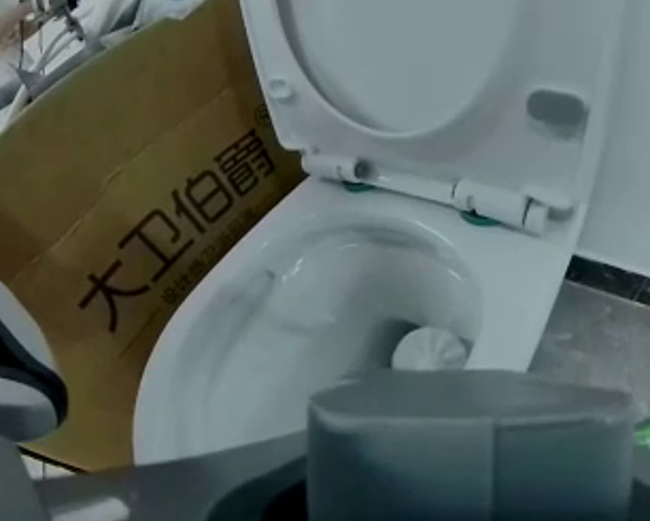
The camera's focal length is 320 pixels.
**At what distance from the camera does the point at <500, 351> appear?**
~20.5 centimeters.

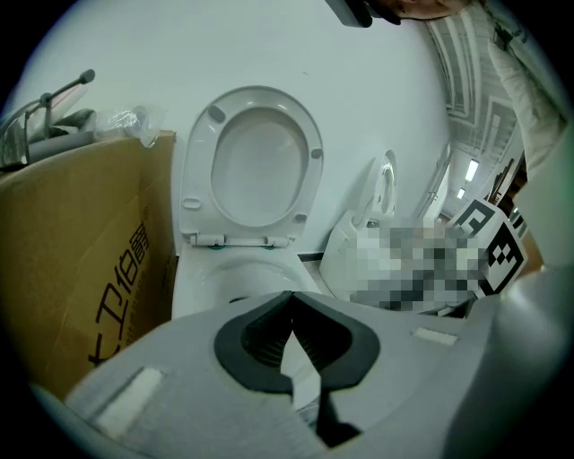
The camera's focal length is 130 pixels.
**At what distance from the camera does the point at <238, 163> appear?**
~29.0 centimeters.

